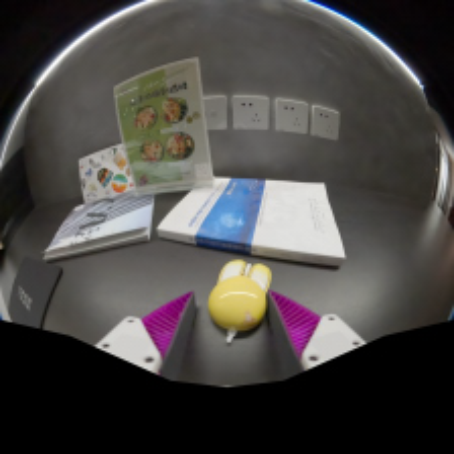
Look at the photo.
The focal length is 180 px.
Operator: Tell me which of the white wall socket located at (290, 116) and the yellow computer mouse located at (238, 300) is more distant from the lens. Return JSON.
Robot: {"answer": "white wall socket"}
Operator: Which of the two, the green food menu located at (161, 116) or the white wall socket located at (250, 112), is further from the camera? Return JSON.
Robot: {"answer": "white wall socket"}
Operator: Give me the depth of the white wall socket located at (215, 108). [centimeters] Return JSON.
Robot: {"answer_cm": 35.8}
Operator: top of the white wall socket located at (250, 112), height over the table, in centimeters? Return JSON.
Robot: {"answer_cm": 22.1}
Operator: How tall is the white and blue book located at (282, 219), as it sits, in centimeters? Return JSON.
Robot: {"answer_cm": 3.0}
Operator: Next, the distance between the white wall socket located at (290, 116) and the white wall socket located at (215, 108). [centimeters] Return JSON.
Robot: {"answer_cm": 18.5}
